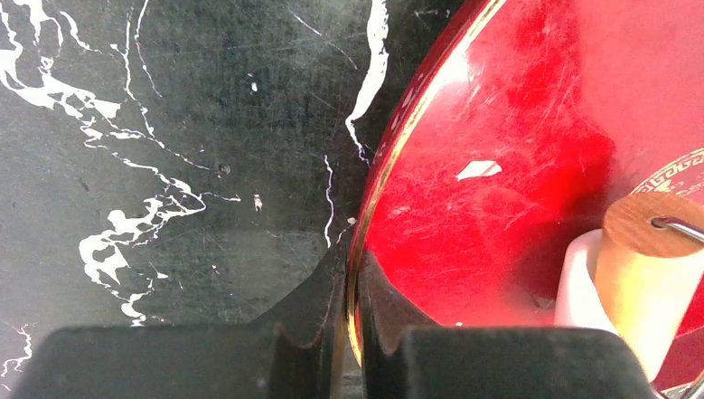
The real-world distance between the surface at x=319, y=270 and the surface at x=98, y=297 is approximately one hundred thirteen millimetres.
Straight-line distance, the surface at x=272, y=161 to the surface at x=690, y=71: one hundred forty-two millimetres.
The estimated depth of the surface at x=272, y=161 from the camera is one hundred thirty-six millimetres.
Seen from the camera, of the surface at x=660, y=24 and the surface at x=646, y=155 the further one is the surface at x=646, y=155.
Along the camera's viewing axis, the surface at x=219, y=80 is one hundred seventeen millimetres out.
